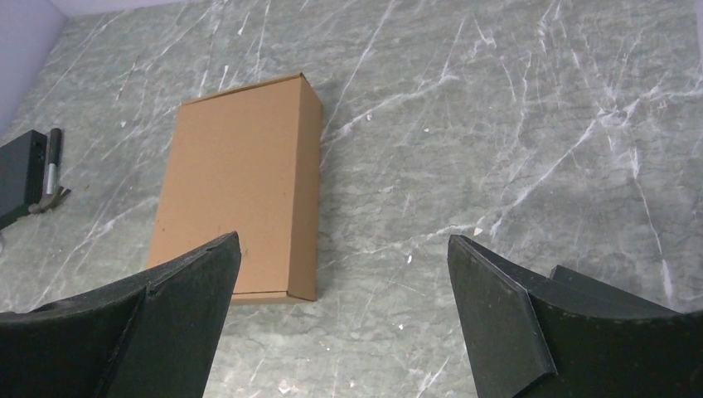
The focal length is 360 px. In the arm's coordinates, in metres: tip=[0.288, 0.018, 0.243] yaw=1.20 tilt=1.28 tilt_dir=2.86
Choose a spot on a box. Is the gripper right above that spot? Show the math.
Box: pixel (242, 169)
Where the gripper would land: (425, 304)
Error right in the image ≈ -0.187 m
Error up in the image ≈ 0.147 m
Image right, in the arm's axes = (cos(yaw), sin(yaw)) = (cos(1.20), sin(1.20)) = (0.362, 0.932)
Image up, in the arm's axes = (-sin(yaw), cos(yaw)) = (-0.932, 0.362)
Move = error right × image right + error up × image up = -0.187 × (0.362, 0.932) + 0.147 × (-0.932, 0.362) = (-0.205, -0.121) m
New position = tip + move = (0.288, 0.018) + (-0.205, -0.121) = (0.083, -0.103) m
Length of the move = √((-0.205)² + (-0.121)²) = 0.238 m
Lined up (within 0.02 m)? 0.238 ≥ 0.02, so no
